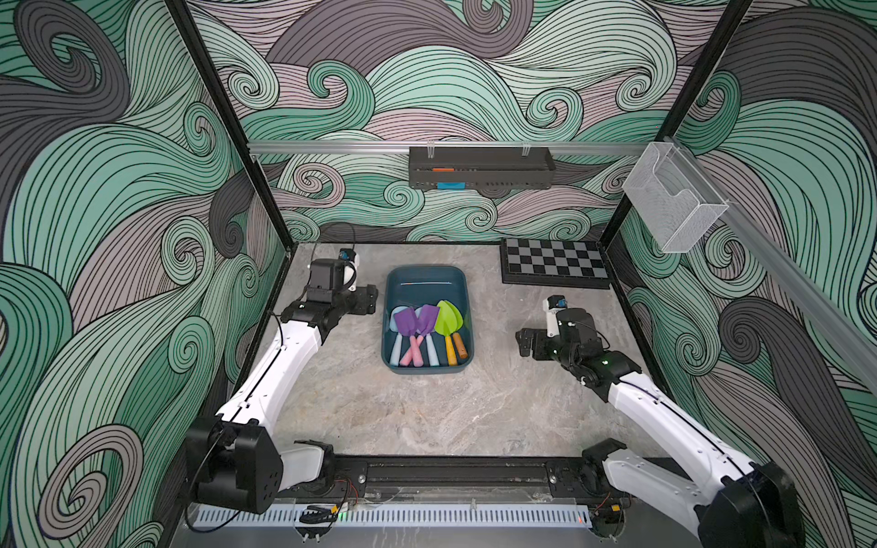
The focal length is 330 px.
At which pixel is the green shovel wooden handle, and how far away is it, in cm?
(456, 312), 102.2 cm
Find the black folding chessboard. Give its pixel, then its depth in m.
(570, 262), 1.125 m
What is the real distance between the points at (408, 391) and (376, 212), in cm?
62.8
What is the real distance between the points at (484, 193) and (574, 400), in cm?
68.2
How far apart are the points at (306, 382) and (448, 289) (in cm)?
47.7
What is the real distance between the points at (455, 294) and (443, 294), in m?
0.039
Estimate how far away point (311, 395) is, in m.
0.875
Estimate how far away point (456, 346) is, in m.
0.945
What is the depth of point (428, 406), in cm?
85.9
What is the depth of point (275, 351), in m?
0.499
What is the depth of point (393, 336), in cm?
96.6
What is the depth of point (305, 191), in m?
1.112
